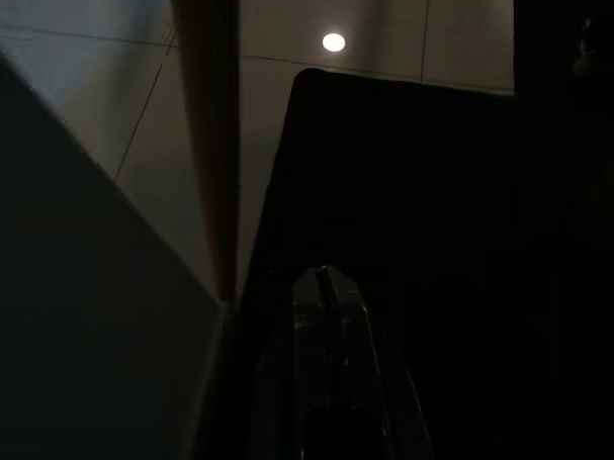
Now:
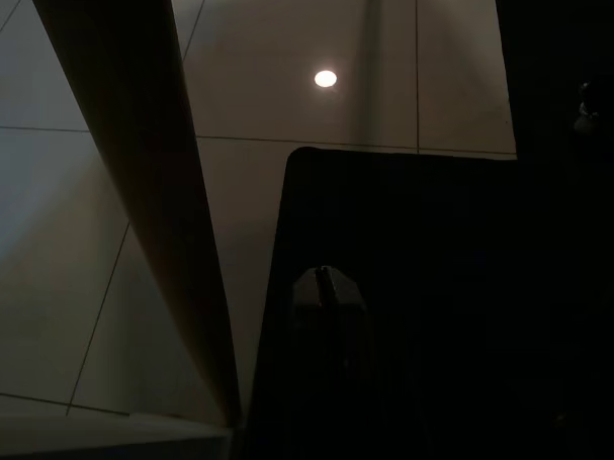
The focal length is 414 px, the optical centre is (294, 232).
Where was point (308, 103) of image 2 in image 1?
[317, 30]
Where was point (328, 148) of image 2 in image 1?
[334, 72]
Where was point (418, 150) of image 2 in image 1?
[421, 80]
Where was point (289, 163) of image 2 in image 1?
[296, 83]
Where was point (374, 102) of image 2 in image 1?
[382, 34]
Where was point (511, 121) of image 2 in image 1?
[512, 60]
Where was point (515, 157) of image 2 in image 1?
[513, 93]
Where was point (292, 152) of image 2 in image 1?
[299, 72]
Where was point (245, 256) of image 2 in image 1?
[248, 163]
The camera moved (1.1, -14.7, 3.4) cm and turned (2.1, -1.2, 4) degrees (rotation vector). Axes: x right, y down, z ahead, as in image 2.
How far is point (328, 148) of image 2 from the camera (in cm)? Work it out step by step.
In image 1: (334, 72)
Lens distortion: small
With the camera's turn undone = (334, 72) rotated by (-2.1, 1.2, -4) degrees = (332, 86)
Disparity in y = 86 - 148 = -62 px
Pixels from centre = 86 - 232 = -146 px
Depth = (focal length · move down - pixels from centre · move ahead) / disparity = (414 · (-14.7) - (-146) · 3.4) / (-62) = (-6085.8 - (-496.4)) / (-62) = -5589.4 / (-62) = 90.2 cm
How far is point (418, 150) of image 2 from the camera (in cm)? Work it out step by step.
In image 1: (421, 80)
Lens distortion: small
With the camera's turn undone = (421, 80) rotated by (-2.1, 1.2, -4) degrees = (418, 87)
Disparity in y = 87 - 150 = -63 px
Pixels from centre = 87 - 232 = -145 px
Depth = (focal length · move down - pixels from centre · move ahead) / disparity = (414 · (-14.7) - (-145) · 3.4) / (-63) = (-6085.8 - (-493)) / (-63) = -5592.8 / (-63) = 88.8 cm
